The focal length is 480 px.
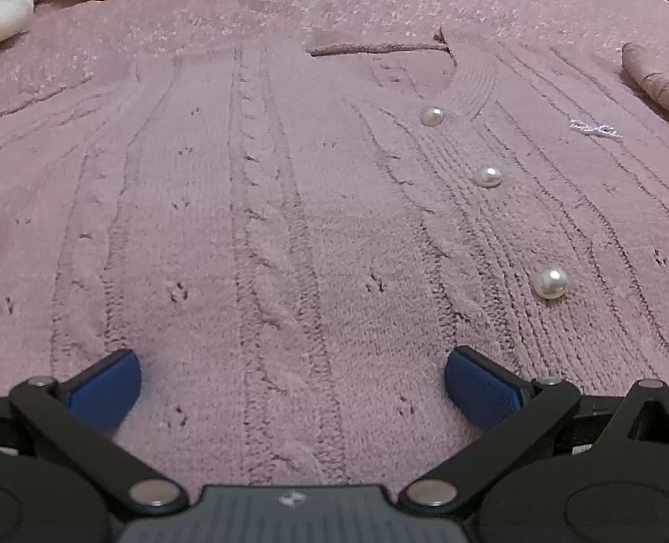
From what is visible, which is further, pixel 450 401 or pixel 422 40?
pixel 422 40

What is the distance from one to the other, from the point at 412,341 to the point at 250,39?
0.314 metres

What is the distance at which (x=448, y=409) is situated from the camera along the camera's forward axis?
13.3 centimetres

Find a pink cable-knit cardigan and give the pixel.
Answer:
(274, 204)

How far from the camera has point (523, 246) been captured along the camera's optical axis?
179mm

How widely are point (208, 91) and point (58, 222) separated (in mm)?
140

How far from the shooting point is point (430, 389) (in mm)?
137

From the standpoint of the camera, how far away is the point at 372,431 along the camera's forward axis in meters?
0.126

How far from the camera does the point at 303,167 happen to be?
0.214 m

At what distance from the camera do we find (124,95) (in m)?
0.276

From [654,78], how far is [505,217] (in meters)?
0.244

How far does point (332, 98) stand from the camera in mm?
271

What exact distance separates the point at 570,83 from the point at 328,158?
0.225 m

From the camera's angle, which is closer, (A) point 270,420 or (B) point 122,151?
(A) point 270,420

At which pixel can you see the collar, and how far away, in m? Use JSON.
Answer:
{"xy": [375, 42], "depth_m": 0.348}

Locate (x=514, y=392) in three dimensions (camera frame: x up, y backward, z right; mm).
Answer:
(-28, -101, 41)

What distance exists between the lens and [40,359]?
0.437ft

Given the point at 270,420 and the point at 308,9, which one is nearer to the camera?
the point at 270,420

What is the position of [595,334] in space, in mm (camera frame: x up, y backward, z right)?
(-23, -151, 93)
